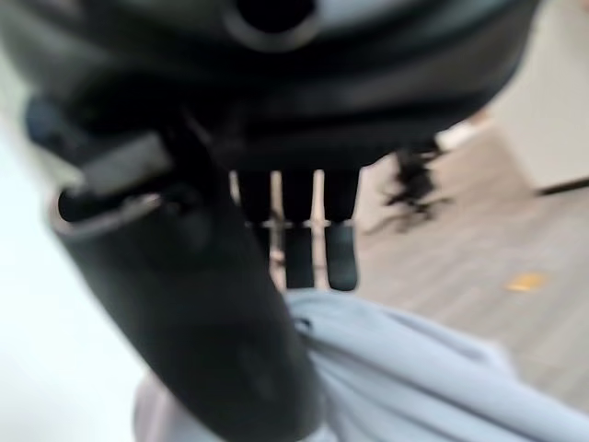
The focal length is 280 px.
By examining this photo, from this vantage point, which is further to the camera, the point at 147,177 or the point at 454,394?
the point at 454,394

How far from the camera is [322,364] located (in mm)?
84

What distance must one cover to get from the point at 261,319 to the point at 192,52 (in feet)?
0.185

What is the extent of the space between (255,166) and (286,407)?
0.064 meters

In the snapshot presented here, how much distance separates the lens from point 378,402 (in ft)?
0.262

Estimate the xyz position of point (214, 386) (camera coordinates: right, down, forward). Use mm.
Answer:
(-18, 36, 64)

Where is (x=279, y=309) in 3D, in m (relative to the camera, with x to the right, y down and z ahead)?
(-0.004, 0.020, 0.071)

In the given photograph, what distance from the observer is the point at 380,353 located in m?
0.085

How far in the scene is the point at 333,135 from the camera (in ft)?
0.205

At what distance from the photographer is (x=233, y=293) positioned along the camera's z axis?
63 millimetres

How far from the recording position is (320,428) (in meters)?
0.078

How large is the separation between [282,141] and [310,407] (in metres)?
0.071

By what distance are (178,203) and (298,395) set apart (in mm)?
59

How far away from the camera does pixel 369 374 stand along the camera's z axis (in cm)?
8.3

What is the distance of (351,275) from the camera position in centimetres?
12.1

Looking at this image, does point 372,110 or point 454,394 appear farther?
point 454,394

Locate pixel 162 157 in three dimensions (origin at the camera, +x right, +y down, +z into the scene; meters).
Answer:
(-0.025, -0.014, 0.052)

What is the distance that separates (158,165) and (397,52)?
0.048 m

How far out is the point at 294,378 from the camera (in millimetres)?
73

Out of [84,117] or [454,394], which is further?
[454,394]
